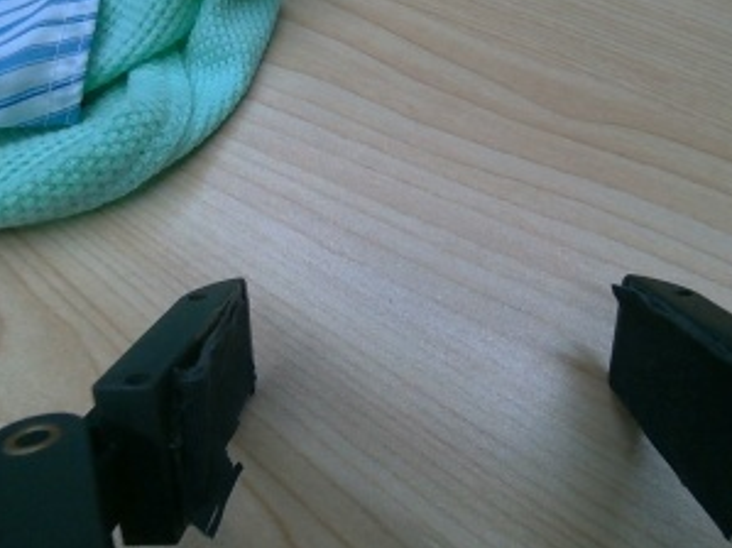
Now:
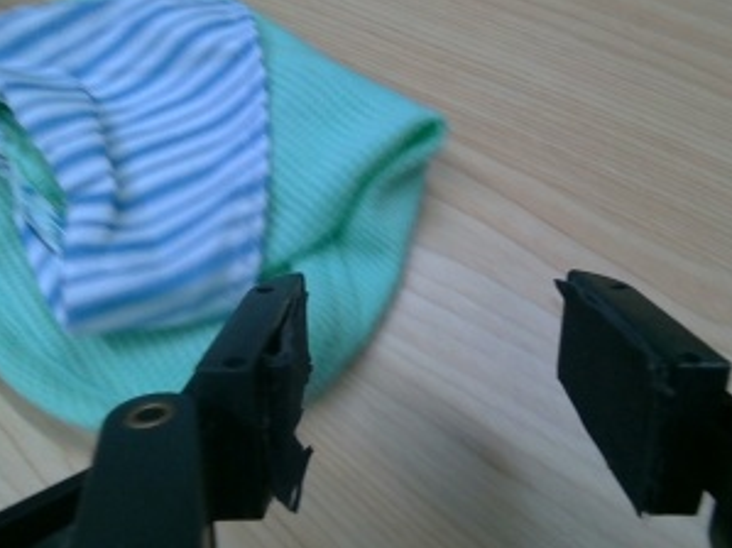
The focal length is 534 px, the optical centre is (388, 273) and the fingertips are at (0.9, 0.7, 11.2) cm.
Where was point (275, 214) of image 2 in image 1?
[106, 22]
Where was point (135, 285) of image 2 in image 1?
out of view
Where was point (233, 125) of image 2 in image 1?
out of view
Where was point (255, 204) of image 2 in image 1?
[84, 7]
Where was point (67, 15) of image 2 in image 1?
out of view
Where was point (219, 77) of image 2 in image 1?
out of view
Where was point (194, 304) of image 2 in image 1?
[7, 102]
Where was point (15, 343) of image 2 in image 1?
out of view
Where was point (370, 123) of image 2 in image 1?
out of view
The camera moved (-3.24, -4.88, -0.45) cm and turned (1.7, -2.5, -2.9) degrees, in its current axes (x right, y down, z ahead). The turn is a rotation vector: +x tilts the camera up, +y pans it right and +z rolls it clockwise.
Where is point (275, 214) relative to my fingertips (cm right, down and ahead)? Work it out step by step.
Match in image 1: (106, 22)
Lens distortion: small
Without the rotation = (106, 22) rotated by (-1.7, 2.5, 2.9) degrees = (151, 33)
Shift in y = 33 - 214 = -181 px
Pixels from centre = 33 - 273 = -240 px
Depth = (focal length * move down - pixels from centre * move ahead) / shift = (534 * (-4.88) - (-240) * (-0.45)) / (-181) = (-2605.92 - 108) / (-181) = -2713.92 / (-181) = 15.0 cm
Right of the camera = (x - centre x) * depth / focal length = (275 - 388) * 15.0 / 534 = -3.2 cm
Down from the camera = (y - centre y) * depth / focal length = (214 - 273) * 15.0 / 534 = -1.7 cm
From the fingertips = (right, down, depth) - fingertips = (-3.2, -1.7, 15.0) - (0.9, 0.7, 11.2) = (-4.1, -2.4, 3.8) cm
Between the fingers? no
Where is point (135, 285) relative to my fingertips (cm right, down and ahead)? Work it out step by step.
Match in image 1: out of view, so can't triangulate
Depth by eye ≈ 12.8 cm
Right of the camera = (x - centre x) * depth / focal length = (135 - 388) * 12.8 / 534 = -6.1 cm
Down from the camera = (y - centre y) * depth / focal length = (285 - 273) * 12.8 / 534 = 0.3 cm
From the fingertips = (right, down, depth) - fingertips = (-6.1, 0.3, 12.8) - (0.9, 0.7, 11.2) = (-7.0, -0.4, 1.6) cm
Between the fingers? no
